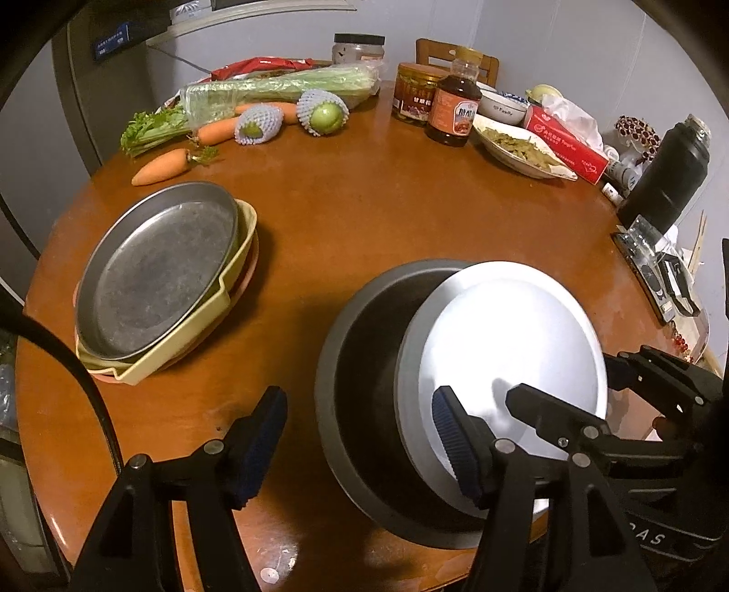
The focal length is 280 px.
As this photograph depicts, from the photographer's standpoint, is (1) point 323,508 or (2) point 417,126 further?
(2) point 417,126

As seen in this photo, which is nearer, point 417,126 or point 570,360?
point 570,360

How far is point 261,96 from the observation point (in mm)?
270

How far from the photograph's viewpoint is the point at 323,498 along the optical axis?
0.125 m

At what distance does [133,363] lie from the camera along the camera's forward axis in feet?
0.340

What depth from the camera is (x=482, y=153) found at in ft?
1.071

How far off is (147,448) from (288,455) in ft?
0.308

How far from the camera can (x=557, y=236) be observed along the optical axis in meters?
0.253

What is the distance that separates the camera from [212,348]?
0.517ft

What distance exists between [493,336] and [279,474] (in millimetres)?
136

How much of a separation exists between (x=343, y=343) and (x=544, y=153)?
47.7cm

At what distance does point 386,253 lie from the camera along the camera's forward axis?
8.16 inches

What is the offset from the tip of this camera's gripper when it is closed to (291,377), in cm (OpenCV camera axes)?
(-4.0, 0.0, 2.5)

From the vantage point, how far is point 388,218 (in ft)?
0.746

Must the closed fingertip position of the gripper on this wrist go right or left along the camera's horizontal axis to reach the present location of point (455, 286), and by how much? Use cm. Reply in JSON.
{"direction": "right", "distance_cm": 4.1}

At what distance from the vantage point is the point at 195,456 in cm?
6.7

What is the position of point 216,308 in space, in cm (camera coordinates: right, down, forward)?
(-6.7, -0.4, 11.6)

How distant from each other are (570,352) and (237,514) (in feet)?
0.649

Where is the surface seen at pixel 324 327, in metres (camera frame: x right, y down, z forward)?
(-0.023, 0.006, 0.173)

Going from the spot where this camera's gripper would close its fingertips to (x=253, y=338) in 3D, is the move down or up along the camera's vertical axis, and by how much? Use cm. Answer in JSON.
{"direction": "up", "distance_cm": 2.2}

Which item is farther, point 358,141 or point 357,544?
point 358,141

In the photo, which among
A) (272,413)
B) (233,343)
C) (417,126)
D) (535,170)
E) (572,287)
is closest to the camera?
(272,413)

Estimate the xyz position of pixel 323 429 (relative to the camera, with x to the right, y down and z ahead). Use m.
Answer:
(-0.015, 0.044, 0.105)

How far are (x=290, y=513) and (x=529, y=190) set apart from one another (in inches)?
16.32

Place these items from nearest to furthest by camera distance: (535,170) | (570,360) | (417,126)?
(570,360) → (535,170) → (417,126)

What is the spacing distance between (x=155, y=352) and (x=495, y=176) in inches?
14.99

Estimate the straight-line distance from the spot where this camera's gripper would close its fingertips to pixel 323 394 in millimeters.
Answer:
25
